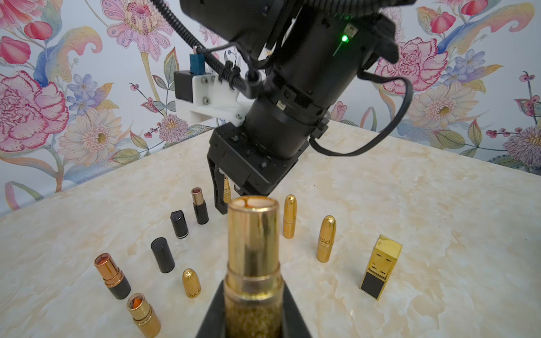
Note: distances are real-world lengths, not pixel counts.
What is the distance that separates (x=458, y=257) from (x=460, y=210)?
111 millimetres

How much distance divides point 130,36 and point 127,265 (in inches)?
18.06

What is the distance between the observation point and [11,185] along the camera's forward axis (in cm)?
39.2

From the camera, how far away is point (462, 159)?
53.1 cm

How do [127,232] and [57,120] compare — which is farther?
[57,120]

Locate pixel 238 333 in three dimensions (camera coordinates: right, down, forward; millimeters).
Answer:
(-10, 49, 68)

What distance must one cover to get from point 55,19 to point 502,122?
0.96 m

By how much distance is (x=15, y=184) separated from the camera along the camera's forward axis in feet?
1.30

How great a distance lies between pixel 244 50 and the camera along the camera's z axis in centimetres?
13.4

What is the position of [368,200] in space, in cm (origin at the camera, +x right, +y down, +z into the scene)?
(18.1, 5.5, 42.0)

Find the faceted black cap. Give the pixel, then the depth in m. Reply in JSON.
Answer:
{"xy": [179, 224], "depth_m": 0.327}

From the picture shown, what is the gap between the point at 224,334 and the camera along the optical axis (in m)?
0.07

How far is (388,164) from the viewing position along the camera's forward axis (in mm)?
515

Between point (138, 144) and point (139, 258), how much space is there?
0.35m

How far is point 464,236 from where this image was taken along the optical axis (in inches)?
14.05

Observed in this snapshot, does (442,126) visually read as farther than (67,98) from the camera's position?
Yes

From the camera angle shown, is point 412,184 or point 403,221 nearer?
point 403,221

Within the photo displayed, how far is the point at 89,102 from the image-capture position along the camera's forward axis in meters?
0.45
